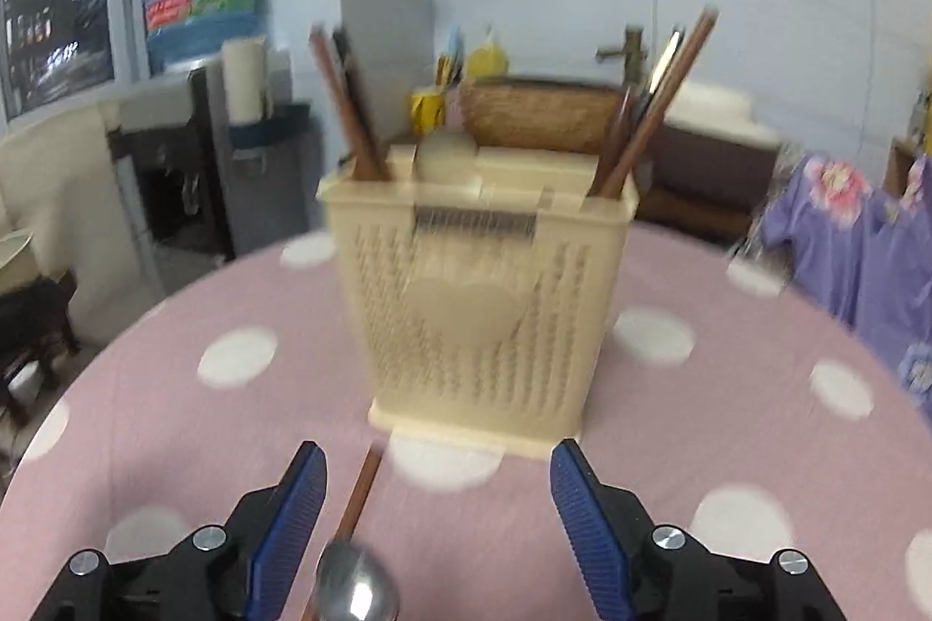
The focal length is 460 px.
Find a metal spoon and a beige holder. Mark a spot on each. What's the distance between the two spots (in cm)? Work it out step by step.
Metal spoon: pixel (357, 600), depth ≈ 17.6 cm
Beige holder: pixel (476, 289), depth ≈ 20.5 cm
Offset in the image plane ≈ 14.8 cm
Depth offset = 20.5 - 17.6 = 2.9 cm
Distance = √(offset in the image plane² + depth offset²) = √(14.8² + 2.9²) = 15.1 cm
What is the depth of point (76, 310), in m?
0.827
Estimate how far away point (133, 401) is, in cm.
30.8
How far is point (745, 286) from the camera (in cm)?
41.2
